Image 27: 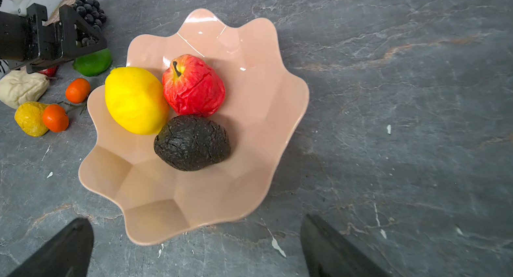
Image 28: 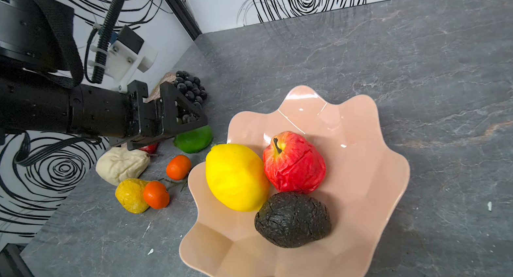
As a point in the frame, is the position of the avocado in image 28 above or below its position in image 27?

below

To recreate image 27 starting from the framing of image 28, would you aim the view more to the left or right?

right

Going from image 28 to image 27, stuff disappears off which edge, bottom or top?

top

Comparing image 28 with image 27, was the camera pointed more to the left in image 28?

yes

